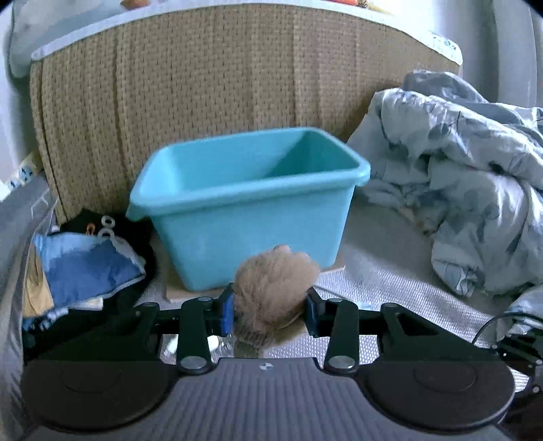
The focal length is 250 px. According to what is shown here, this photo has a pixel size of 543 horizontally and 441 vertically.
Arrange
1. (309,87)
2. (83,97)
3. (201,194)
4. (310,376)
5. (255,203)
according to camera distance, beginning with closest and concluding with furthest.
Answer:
(310,376)
(201,194)
(255,203)
(83,97)
(309,87)

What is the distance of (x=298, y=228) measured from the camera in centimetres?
28.8

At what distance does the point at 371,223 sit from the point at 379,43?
435mm

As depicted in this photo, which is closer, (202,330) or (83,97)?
(202,330)

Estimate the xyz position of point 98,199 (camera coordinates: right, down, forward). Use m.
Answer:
(-0.338, -0.055, 0.424)

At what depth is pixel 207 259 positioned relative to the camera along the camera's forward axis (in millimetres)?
288

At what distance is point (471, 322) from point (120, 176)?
0.62m

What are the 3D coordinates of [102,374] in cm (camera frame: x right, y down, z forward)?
(-4.2, 3.7, 4.6)

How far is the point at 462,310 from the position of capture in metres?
0.25

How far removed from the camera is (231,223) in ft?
0.85

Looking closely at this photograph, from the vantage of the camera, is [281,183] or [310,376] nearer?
[310,376]

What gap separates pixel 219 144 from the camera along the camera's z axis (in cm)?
36.4

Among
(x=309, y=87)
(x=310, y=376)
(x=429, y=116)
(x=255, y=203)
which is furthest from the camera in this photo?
(x=309, y=87)

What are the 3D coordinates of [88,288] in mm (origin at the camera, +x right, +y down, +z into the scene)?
(-237, 80, 266)

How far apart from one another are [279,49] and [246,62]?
0.233 ft

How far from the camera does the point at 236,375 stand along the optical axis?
0.175 ft

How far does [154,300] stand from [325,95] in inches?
19.12

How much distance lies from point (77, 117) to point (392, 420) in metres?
0.54

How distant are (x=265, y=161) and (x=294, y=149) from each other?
5.2 cm

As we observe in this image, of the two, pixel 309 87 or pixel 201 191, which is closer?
pixel 201 191

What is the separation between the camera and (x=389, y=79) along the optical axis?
49.0 centimetres

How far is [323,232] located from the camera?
302 millimetres

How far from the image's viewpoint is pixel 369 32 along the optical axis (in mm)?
419
